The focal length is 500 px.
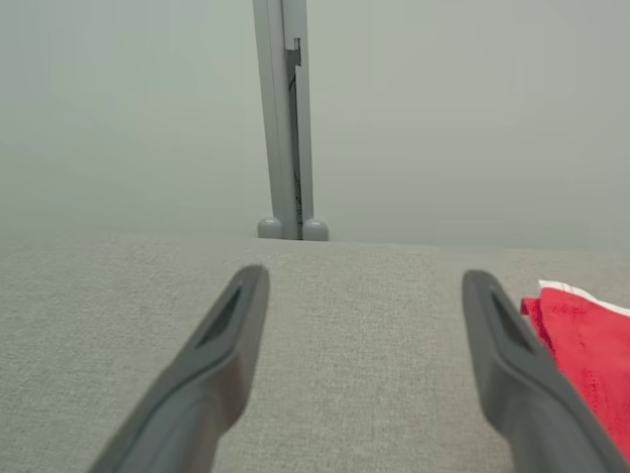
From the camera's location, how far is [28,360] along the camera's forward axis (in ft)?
1.046

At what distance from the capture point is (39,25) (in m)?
0.701

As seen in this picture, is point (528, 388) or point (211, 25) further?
point (211, 25)

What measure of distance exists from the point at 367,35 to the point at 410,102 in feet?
0.326

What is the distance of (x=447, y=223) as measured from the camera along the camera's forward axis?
72.5 cm

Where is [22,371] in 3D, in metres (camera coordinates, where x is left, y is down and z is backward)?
(0.175, 0.081, -0.311)

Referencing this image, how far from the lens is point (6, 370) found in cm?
31.2

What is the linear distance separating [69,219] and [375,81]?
0.544m

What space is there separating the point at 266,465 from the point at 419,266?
0.738 ft

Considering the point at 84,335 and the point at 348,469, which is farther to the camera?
the point at 84,335

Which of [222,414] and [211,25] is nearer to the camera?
[222,414]

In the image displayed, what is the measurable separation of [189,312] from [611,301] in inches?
12.46

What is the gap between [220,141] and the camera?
732 mm

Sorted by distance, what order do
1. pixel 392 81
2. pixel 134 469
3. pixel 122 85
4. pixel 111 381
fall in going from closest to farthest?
pixel 134 469 < pixel 111 381 < pixel 392 81 < pixel 122 85

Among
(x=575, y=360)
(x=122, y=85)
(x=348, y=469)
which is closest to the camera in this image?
(x=575, y=360)

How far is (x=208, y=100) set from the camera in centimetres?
70.5

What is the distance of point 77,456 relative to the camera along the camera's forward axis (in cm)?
25.4

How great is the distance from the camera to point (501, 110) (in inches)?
24.89

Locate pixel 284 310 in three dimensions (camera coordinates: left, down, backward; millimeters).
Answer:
(21, 52, -356)

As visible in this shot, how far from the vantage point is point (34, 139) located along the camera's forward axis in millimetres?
786

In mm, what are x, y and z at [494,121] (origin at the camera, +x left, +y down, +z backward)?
(-238, -154, -640)

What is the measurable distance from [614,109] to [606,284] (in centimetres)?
33.3

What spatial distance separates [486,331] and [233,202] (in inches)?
27.86
